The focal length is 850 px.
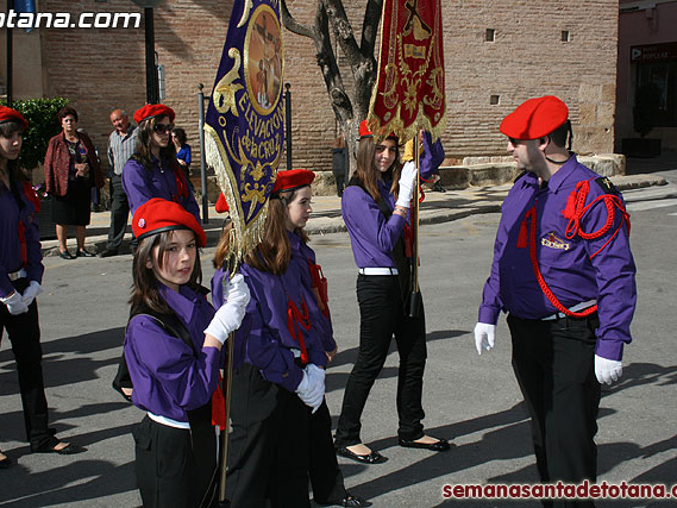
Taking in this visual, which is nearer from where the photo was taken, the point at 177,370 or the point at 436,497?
the point at 177,370

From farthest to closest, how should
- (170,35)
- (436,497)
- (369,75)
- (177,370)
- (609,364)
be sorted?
(170,35) → (369,75) → (436,497) → (609,364) → (177,370)

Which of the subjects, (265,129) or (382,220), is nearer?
(265,129)

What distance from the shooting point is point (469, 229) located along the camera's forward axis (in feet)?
47.0

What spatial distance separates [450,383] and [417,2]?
275 centimetres

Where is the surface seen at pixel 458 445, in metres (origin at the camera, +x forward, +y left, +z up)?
(5.23, -0.74, -1.18)

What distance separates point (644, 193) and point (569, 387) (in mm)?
16337

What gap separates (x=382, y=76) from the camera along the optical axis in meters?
5.24

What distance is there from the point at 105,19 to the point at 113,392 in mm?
13129

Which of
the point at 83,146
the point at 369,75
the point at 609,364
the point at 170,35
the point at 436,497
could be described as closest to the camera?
the point at 609,364

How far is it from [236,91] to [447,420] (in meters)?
3.11

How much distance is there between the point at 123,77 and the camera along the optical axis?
1794 centimetres

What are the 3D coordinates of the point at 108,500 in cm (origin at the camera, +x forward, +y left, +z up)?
(455, 123, -132)

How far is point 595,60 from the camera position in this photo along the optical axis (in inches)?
901

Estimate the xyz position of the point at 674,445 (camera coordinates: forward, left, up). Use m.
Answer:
(5.11, -2.02, -1.16)

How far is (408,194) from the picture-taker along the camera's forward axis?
487cm

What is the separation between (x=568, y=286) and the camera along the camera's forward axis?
3.76m

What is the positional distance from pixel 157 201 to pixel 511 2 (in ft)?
66.4

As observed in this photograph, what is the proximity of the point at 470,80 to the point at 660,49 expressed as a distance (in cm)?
1550

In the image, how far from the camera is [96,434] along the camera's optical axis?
18.0ft

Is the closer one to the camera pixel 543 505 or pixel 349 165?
pixel 543 505

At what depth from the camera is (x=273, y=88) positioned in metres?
3.62

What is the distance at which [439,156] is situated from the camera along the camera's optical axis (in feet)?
20.6
